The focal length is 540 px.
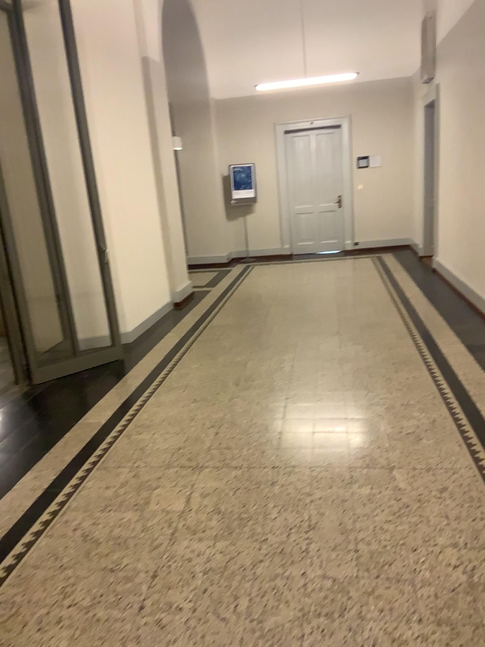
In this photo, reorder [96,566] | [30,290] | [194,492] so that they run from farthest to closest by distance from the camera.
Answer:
[30,290]
[194,492]
[96,566]

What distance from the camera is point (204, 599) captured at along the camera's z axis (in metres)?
2.02

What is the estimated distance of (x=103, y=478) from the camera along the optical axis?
117 inches

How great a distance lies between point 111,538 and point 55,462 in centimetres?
89

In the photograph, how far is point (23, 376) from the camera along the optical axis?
450 centimetres

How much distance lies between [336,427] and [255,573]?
4.36 feet

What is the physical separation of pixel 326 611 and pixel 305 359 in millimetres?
2756

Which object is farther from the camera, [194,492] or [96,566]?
[194,492]

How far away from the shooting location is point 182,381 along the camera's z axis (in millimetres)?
4281

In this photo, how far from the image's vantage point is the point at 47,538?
2482 mm

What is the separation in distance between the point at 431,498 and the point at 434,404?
1.07 meters

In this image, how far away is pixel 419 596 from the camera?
194 centimetres

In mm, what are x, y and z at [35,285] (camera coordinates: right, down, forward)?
(-1728, -258, 4520)

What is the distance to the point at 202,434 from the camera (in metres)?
3.36

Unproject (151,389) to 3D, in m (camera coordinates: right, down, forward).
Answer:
(-0.70, 0.56, 4.18)

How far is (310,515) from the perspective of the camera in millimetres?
2461

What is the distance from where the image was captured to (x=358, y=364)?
14.3 feet

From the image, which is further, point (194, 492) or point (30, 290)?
point (30, 290)

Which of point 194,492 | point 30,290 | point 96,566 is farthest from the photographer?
point 30,290

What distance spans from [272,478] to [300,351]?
2067 millimetres

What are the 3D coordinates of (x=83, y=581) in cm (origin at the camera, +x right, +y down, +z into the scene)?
(-64, 107, 218)

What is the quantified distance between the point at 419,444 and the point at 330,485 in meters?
0.64
